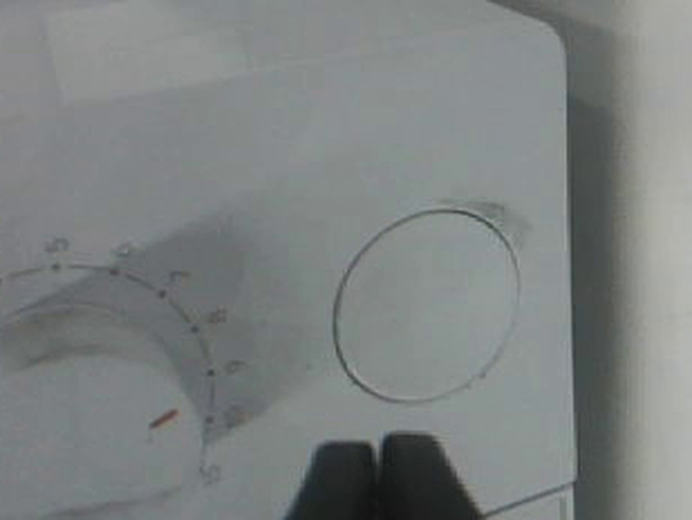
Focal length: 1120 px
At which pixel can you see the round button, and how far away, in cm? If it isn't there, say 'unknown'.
x=424, y=305, 19cm

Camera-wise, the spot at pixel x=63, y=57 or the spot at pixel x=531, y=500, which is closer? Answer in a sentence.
In this photo, of the spot at pixel x=63, y=57 and the spot at pixel x=531, y=500, the one closer to the camera is the spot at pixel x=63, y=57.

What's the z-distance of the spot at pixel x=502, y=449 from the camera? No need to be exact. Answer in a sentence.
The spot at pixel x=502, y=449 has a depth from the camera of 21cm.

